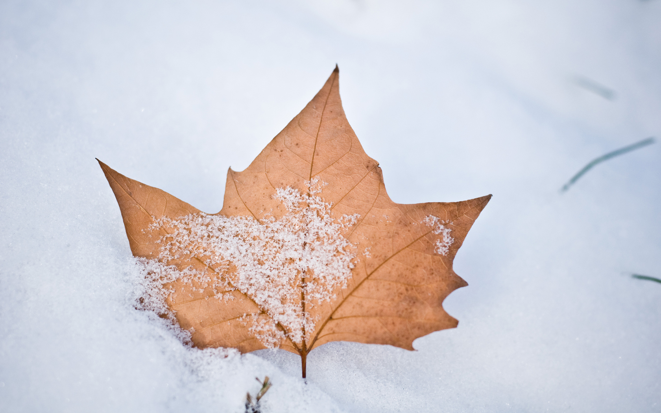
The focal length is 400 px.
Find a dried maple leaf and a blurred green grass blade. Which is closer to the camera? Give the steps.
Dried maple leaf: at (300, 246), depth: about 12.9 cm
Blurred green grass blade: at (606, 158), depth: about 18.2 cm
Compare the depths: 12.9 < 18.2
Answer: dried maple leaf
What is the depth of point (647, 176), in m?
0.184
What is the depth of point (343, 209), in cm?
12.8
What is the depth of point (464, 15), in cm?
19.6
